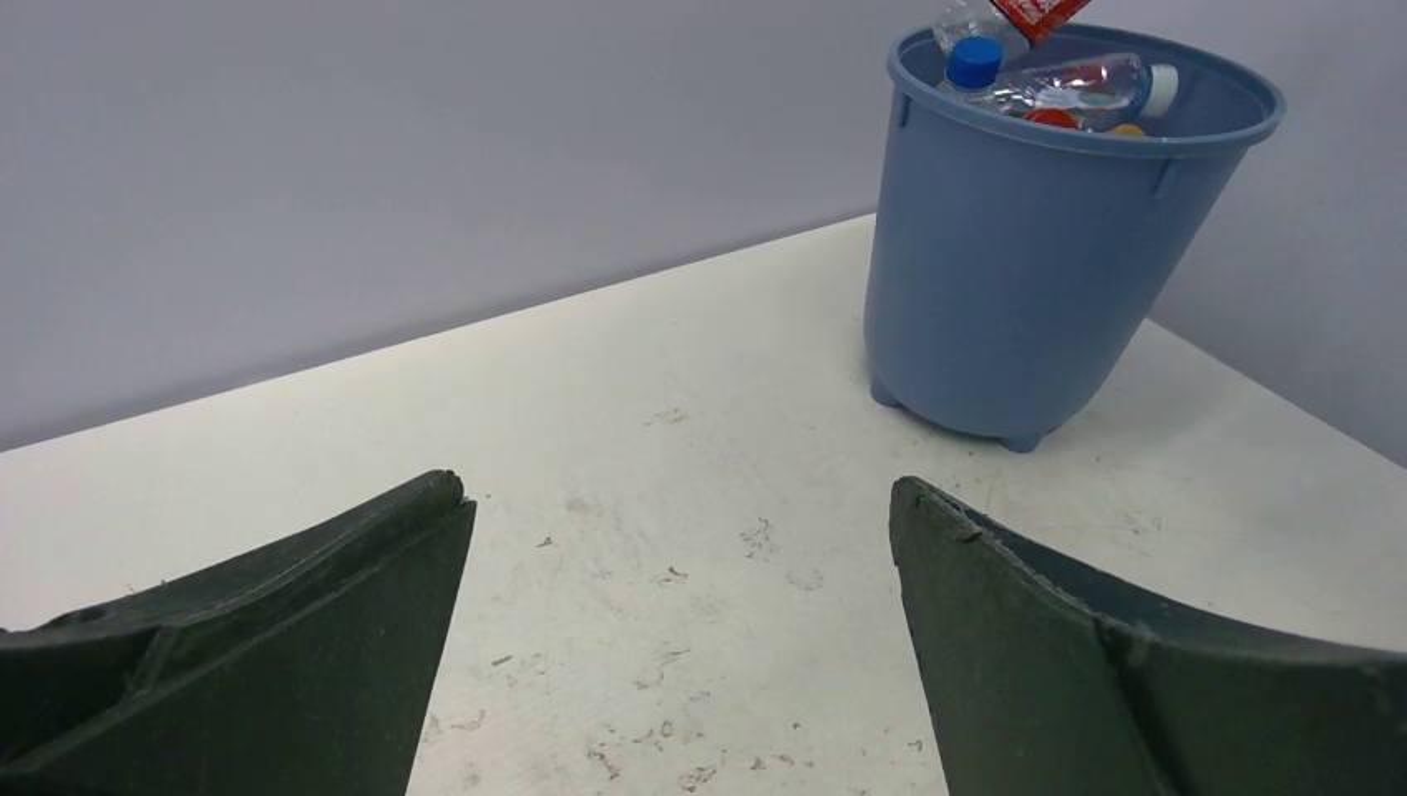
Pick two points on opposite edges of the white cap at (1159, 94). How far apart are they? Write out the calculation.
Real size ~ 3.8 cm
Endpoints: (1154, 118), (1167, 65)
Size in pixels = sqrt((1167 - 1154)**2 + (118 - 65)**2) = 55 px
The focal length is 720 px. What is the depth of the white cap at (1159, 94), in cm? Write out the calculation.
Distance from the camera = focal length * real size / size in pixels = 720 * 3.8 / 55 = 49.7 cm
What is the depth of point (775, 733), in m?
0.420
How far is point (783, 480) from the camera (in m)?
0.566
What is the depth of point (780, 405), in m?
0.629
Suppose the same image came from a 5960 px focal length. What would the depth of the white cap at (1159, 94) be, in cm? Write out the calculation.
Distance from the camera = focal length * real size / size in pixels = 5960 * 3.8 / 55 = 411.8 cm
